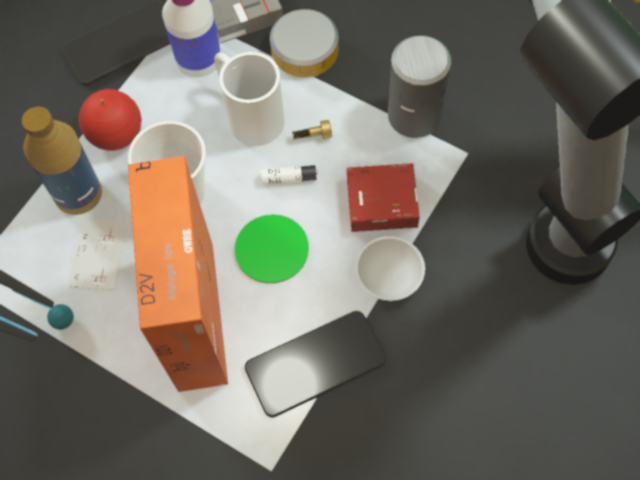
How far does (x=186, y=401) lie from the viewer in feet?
3.339

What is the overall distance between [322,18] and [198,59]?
0.164 meters

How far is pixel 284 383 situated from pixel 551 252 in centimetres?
32.6

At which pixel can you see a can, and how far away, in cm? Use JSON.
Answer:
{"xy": [418, 86], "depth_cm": 104.2}

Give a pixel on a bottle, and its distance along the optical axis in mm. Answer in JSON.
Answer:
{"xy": [60, 162], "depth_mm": 1011}

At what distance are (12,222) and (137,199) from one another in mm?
297

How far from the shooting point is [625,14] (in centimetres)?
121.5

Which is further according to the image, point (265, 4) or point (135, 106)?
point (265, 4)

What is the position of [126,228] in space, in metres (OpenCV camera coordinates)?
(-0.227, -0.013, 1.107)

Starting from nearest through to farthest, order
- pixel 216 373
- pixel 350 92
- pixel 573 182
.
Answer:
pixel 573 182 → pixel 216 373 → pixel 350 92

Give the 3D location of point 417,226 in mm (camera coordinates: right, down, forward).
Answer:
(113, -16, 1092)

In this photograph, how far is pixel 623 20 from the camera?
26.06 inches

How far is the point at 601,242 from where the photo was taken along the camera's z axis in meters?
0.969

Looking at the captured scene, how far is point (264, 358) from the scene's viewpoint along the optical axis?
1027 mm

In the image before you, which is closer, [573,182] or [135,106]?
[573,182]

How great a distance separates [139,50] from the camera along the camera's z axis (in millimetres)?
1202

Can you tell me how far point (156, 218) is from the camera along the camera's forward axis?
87.8 cm

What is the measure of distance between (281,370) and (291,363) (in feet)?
0.043

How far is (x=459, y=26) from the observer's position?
1.214 meters
